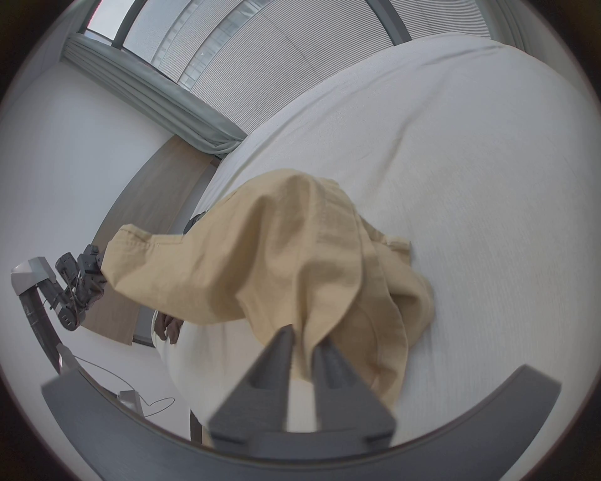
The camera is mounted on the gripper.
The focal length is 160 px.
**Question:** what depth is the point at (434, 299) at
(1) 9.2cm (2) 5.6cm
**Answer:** (1) 9.2cm

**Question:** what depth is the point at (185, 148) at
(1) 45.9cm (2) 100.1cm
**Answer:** (2) 100.1cm

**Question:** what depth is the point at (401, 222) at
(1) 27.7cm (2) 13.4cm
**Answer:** (2) 13.4cm

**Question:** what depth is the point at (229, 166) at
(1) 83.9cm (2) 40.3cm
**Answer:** (1) 83.9cm

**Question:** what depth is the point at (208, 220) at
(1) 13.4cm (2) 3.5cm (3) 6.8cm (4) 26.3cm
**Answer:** (1) 13.4cm

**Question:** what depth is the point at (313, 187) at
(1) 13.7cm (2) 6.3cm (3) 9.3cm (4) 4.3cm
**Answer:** (3) 9.3cm

